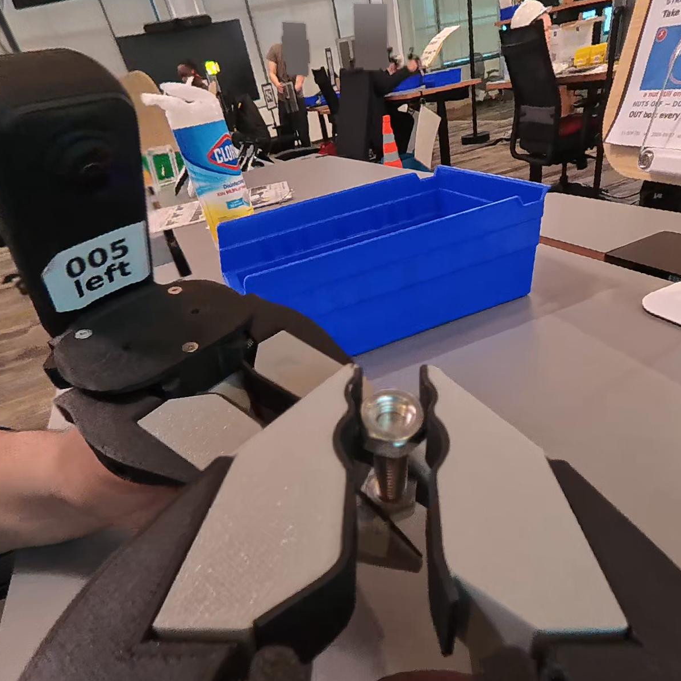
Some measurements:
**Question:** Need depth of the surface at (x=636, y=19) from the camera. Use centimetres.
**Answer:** About 36.3 centimetres

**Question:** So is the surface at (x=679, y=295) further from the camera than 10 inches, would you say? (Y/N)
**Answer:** Y

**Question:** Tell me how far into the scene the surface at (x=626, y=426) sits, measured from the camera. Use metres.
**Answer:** About 0.271 metres

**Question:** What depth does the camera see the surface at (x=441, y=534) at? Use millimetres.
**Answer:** About 71 millimetres

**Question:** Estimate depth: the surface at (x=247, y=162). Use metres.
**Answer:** About 1.951 metres

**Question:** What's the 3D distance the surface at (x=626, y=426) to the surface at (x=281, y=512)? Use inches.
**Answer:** About 10.9 inches

